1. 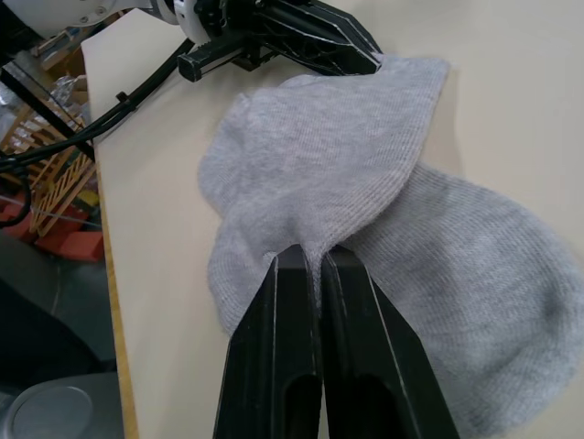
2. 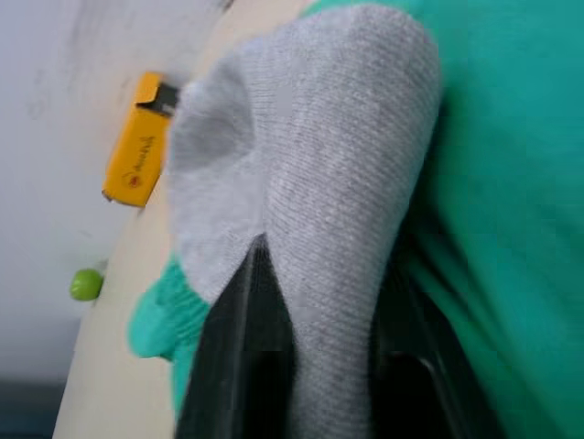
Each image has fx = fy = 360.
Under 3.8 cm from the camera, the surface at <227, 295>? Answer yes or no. no
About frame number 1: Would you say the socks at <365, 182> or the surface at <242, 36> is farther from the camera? surface at <242, 36>
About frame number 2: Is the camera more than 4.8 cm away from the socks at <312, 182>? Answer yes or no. yes
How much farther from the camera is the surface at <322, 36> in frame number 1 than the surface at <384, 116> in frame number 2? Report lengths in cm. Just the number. 11.2
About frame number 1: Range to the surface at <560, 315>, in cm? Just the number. 7.8
